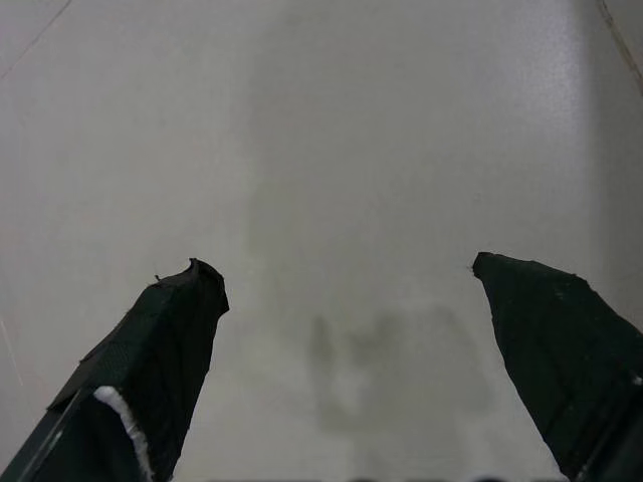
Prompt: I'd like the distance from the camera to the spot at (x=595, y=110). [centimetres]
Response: 16.7

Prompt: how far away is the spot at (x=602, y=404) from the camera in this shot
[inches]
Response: 2.5

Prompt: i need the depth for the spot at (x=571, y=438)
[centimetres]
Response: 7.0

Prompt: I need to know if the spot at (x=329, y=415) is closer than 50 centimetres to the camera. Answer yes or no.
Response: yes

